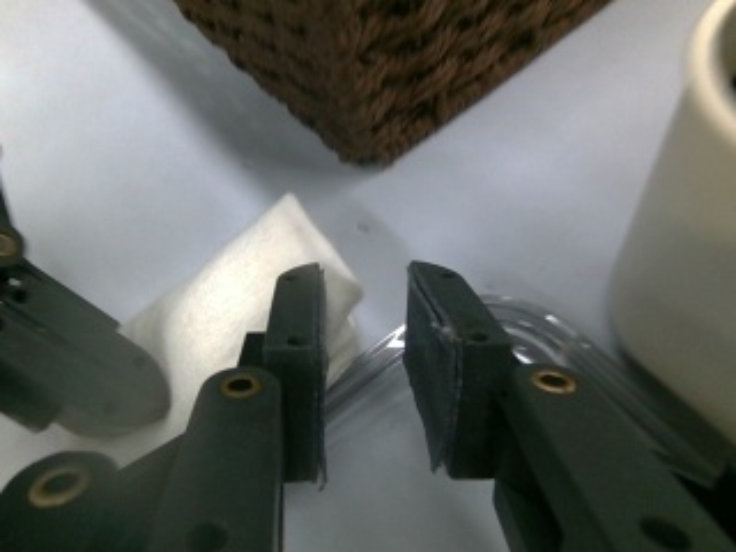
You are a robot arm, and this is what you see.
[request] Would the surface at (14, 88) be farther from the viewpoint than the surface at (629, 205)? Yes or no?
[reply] yes
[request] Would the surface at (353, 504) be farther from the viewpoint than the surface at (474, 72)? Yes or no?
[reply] no
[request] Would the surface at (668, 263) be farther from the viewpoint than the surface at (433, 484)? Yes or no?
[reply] no
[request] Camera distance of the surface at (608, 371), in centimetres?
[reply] 12.5
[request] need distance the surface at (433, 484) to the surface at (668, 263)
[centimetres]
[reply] 6.9
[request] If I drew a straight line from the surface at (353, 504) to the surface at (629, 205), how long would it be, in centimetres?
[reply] 11.2
